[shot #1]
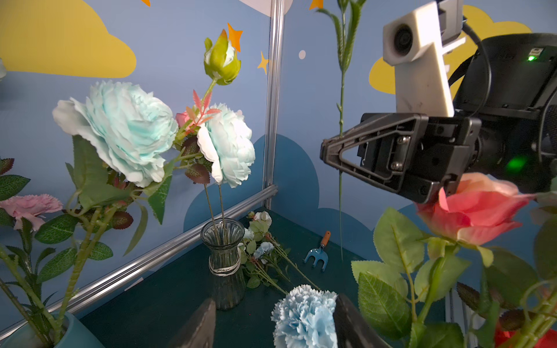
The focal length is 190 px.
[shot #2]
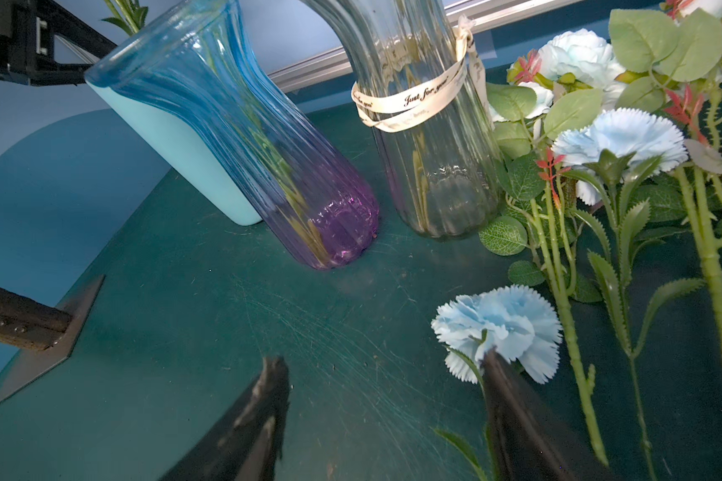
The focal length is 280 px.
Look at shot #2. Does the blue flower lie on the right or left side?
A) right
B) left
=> A) right
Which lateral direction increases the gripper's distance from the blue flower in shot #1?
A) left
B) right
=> B) right
